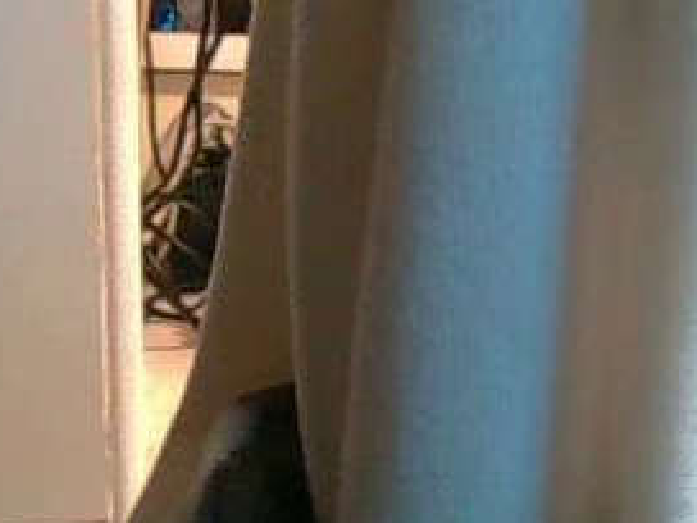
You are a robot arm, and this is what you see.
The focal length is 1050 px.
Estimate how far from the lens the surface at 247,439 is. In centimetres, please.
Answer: I'd say 7.3 cm.
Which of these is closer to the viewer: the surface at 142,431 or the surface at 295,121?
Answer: The surface at 295,121 is the nearer one.
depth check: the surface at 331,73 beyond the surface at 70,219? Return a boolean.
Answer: false
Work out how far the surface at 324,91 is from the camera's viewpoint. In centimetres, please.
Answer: Maybe 6.8 cm.
